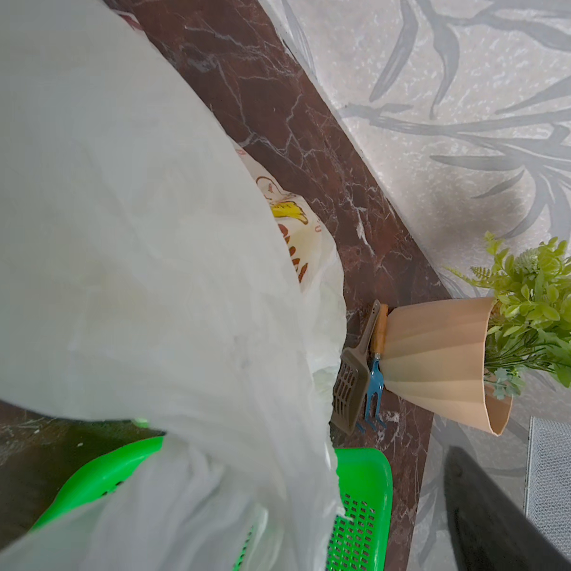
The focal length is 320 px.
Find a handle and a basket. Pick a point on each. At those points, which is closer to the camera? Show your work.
Handle: pixel (379, 339), depth ≈ 54.1 cm
Basket: pixel (356, 550), depth ≈ 40.3 cm
Depths: 40.3 < 54.1
Closer: basket
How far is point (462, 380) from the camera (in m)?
0.445
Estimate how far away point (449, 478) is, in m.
0.085
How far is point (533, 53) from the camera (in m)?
0.377
